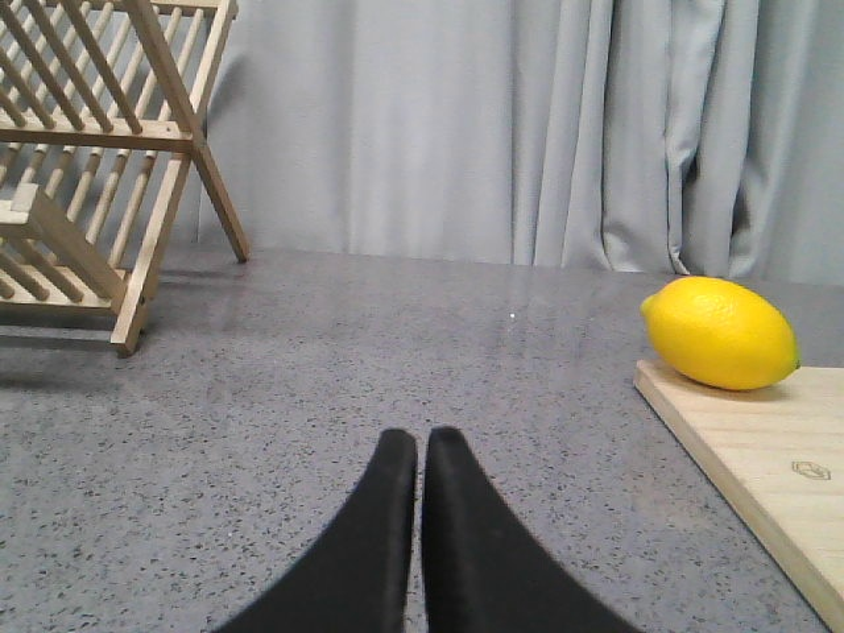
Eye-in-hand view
- Please check if the lemon seen at 722,334's width goes beyond 3 cm.
= Yes
- Which has the lower depth value, the lemon seen at 722,334 or the wooden dish rack seen at 96,158?
= lemon
- Distance from the wooden dish rack seen at 96,158 to the lemon seen at 722,334, in cm? No need to be exact. Digits only.
= 49
